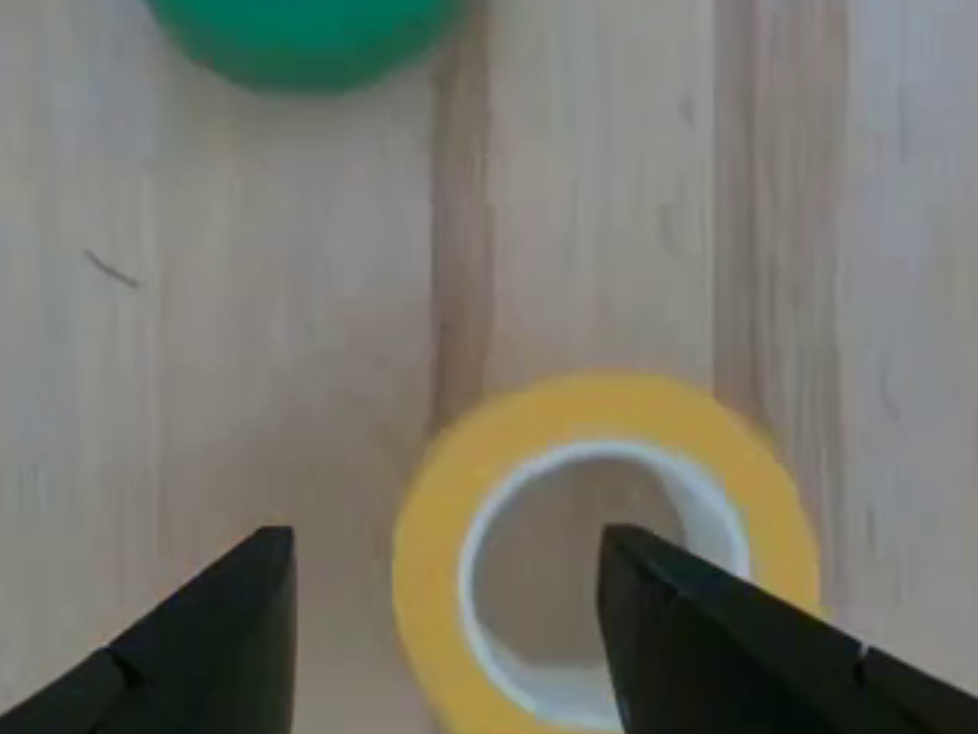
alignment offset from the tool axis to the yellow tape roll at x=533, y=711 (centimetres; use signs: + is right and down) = 1.6, 3.5
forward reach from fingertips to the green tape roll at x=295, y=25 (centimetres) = 5.0
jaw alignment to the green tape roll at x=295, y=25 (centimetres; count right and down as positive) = -1.8, -5.7
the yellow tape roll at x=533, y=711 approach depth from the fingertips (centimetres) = 1.7
